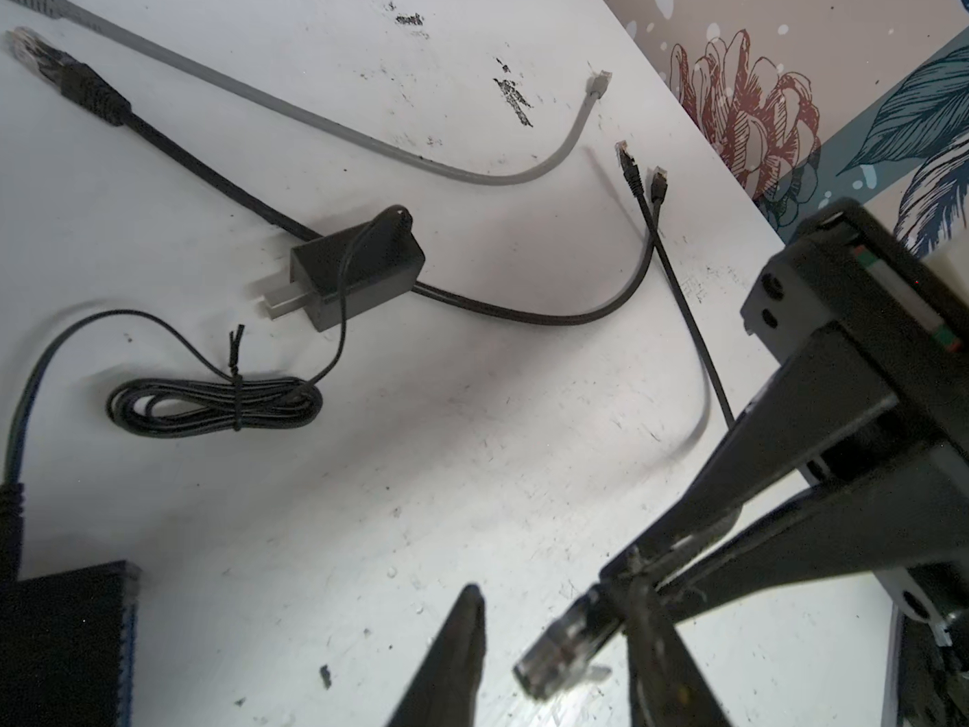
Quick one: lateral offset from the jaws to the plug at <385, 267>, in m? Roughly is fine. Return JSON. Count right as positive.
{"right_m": -0.07}

